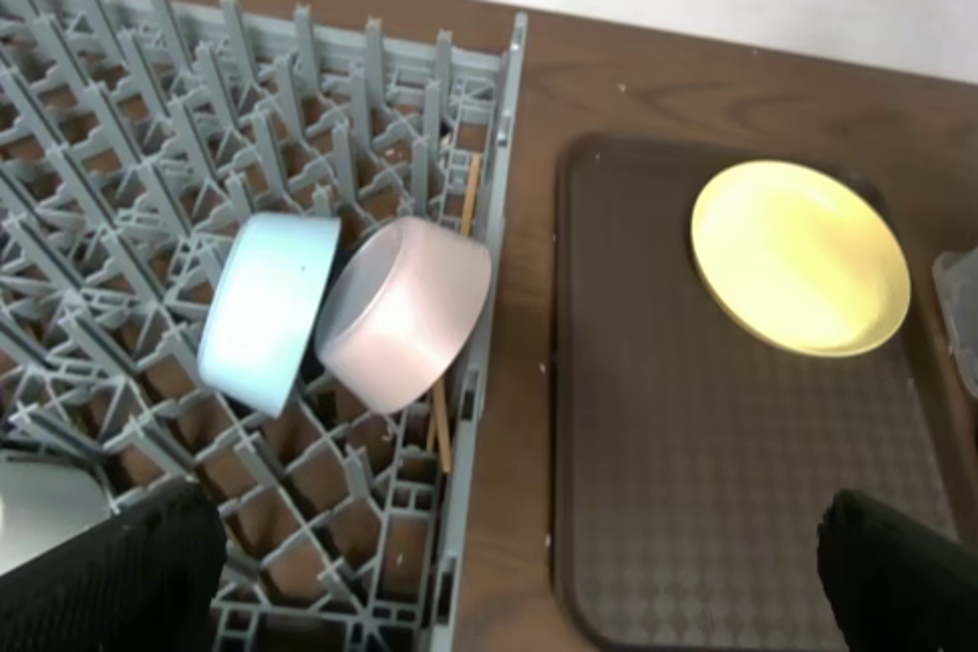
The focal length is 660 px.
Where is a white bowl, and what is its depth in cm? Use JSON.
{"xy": [270, 286], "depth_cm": 32.1}
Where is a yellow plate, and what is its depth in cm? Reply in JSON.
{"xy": [799, 256], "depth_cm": 54.5}
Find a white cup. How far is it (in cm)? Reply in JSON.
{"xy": [409, 290], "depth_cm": 33.7}
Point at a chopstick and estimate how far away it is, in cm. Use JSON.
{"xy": [445, 461], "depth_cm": 32.9}
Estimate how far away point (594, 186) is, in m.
0.55
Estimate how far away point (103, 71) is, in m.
0.52
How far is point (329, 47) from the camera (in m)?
0.55
